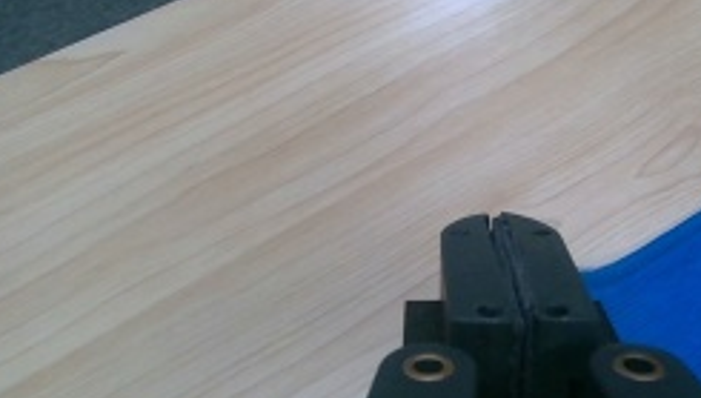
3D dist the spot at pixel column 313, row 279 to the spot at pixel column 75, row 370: 3 in
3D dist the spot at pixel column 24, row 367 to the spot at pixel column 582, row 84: 9 in
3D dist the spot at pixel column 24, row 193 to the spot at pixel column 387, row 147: 5 in
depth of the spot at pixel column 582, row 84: 10 in
